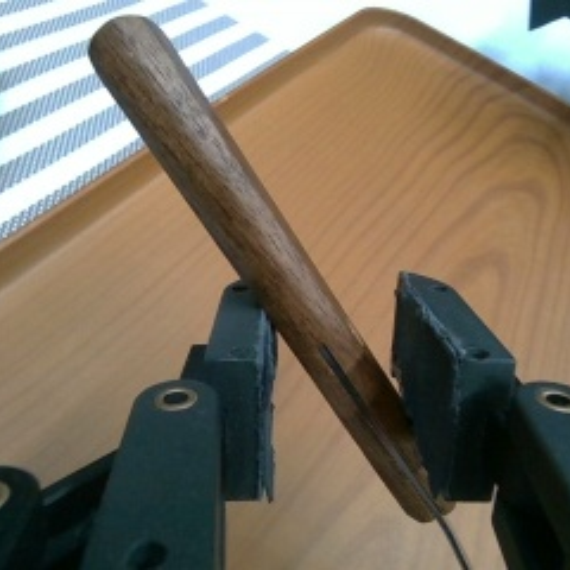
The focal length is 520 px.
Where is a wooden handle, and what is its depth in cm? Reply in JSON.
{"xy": [148, 79], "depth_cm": 8.0}
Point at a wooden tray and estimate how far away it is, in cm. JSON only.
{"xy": [442, 176], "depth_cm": 26.5}
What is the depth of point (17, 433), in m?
0.139
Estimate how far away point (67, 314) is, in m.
0.163
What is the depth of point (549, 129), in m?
0.327
